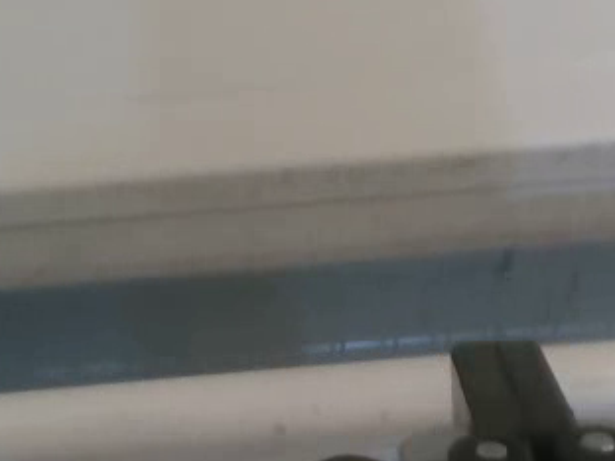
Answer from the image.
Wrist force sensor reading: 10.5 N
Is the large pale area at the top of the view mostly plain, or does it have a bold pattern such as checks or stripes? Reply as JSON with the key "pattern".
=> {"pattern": "mostly plain"}
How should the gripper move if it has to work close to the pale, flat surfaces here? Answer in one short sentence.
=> Move slowly and press lightly so the hard gripper doesn't scratch them.
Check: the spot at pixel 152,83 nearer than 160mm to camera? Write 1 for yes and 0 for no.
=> 0
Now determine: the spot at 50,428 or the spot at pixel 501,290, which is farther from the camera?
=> The spot at pixel 501,290
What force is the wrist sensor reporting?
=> 10.5 N
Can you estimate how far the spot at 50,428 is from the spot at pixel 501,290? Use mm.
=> About 334mm
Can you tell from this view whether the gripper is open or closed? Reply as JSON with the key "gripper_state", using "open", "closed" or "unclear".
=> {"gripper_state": "unclear"}
